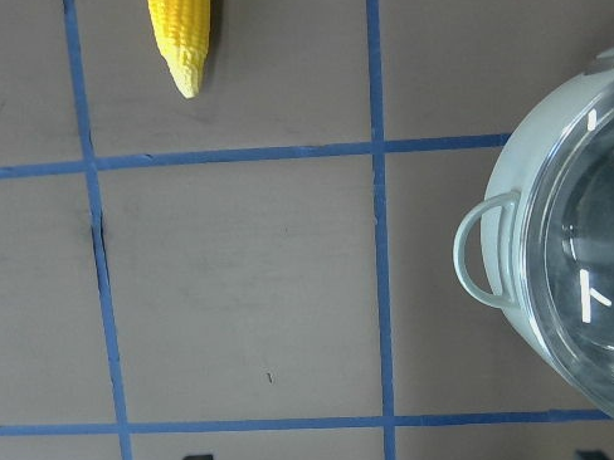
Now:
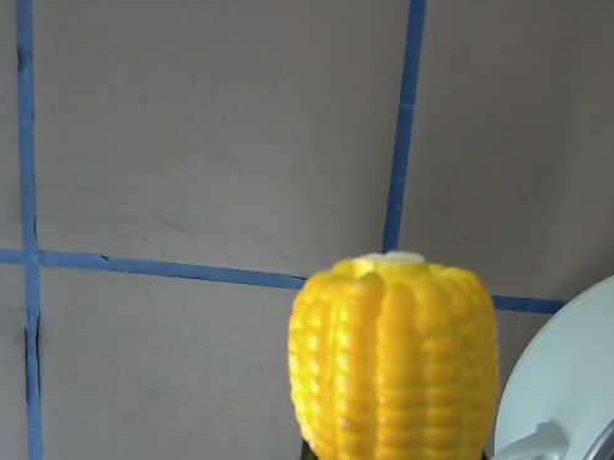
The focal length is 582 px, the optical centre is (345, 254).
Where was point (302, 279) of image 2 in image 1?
[309, 147]
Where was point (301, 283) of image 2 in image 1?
[308, 150]
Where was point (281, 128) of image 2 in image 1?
[274, 24]
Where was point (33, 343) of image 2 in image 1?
[99, 238]
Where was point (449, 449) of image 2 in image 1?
moved
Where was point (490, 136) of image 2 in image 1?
[442, 2]
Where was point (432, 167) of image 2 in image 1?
[400, 36]
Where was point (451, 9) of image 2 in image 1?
out of view
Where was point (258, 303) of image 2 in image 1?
[276, 174]
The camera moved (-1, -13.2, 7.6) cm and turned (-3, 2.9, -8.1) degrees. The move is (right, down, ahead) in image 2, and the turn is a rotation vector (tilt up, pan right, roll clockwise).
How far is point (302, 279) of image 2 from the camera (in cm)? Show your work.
In image 1: (309, 147)
Lens distortion: small
With the camera's turn undone = (309, 147) rotated by (3, -2.9, 8.1) degrees = (297, 109)
Disparity in y = 109 - 279 = -170 px
Pixels from centre = 109 - 254 = -145 px
Depth = (focal length * move down - pixels from centre * move ahead) / disparity = (582 * (-13.2) - (-145) * 7.6) / (-170) = (-7682.4 - (-1102)) / (-170) = -6580.4 / (-170) = 38.7 cm
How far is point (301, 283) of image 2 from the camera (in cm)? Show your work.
In image 1: (308, 150)
Lens distortion: small
With the camera's turn undone = (308, 150) rotated by (3, -2.9, 8.1) degrees = (295, 111)
Disparity in y = 111 - 283 = -172 px
Pixels from centre = 111 - 254 = -143 px
Depth = (focal length * move down - pixels from centre * move ahead) / disparity = (582 * (-13.2) - (-143) * 7.6) / (-172) = (-7682.4 - (-1086.8)) / (-172) = -6595.6 / (-172) = 38.3 cm
